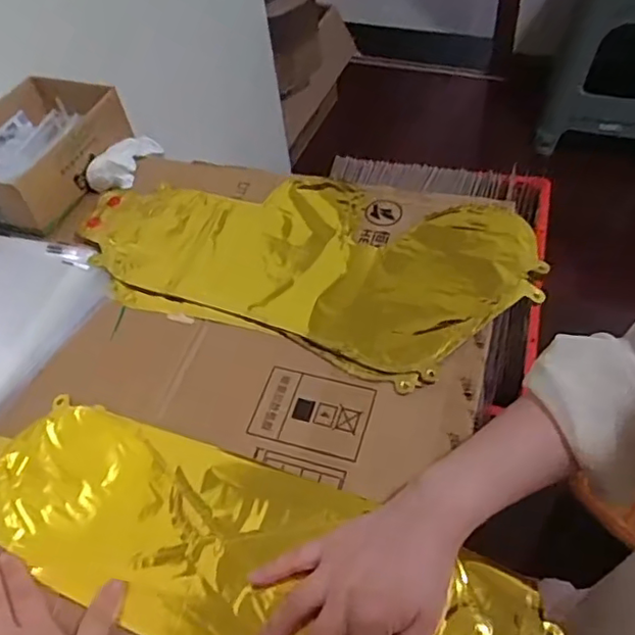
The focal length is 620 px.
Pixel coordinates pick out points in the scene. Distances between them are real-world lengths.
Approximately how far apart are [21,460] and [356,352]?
11.04 inches

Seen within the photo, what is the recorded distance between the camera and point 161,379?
53.0cm

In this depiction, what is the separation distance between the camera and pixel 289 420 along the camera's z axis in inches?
19.49

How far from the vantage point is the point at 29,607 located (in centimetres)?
41.1

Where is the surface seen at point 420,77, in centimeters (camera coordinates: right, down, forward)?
(40.2, -94.2, 242.2)

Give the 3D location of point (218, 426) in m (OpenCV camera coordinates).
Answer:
(-0.079, 0.087, 0.493)

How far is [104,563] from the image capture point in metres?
0.435

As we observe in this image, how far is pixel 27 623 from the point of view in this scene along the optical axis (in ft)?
1.315

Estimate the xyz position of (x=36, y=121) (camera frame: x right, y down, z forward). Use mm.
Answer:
(-342, -238, 752)

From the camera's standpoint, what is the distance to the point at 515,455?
0.414 metres

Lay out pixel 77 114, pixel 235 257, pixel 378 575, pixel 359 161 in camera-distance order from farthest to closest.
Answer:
pixel 359 161
pixel 77 114
pixel 235 257
pixel 378 575

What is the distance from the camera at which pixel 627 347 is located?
17.37 inches

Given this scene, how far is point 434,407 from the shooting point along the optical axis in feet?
1.620

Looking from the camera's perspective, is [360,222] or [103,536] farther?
[360,222]

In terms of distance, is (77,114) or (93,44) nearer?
(77,114)

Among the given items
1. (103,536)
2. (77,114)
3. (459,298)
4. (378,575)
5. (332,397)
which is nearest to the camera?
(378,575)

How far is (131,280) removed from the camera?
0.598 metres

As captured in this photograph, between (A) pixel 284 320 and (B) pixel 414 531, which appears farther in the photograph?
(A) pixel 284 320

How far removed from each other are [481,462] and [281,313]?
22.5 centimetres

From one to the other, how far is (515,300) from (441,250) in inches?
3.33

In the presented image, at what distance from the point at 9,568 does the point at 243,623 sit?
0.172m

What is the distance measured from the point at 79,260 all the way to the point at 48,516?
25.8cm

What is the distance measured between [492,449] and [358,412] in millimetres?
115
